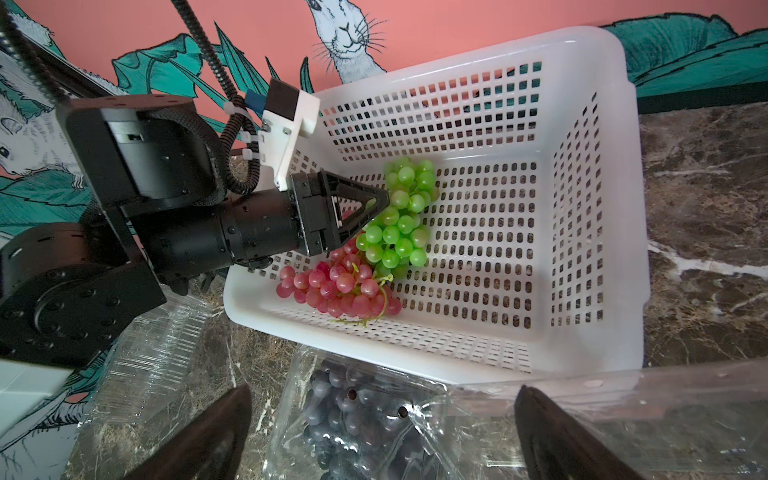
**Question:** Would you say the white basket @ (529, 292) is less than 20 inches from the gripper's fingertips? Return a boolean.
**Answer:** True

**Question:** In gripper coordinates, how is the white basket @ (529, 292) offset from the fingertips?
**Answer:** Right: 5.7 inches, down: 2.6 inches, forward: 6.1 inches

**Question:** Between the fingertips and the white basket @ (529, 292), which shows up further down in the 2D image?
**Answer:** The fingertips

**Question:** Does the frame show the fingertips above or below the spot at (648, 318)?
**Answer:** Below

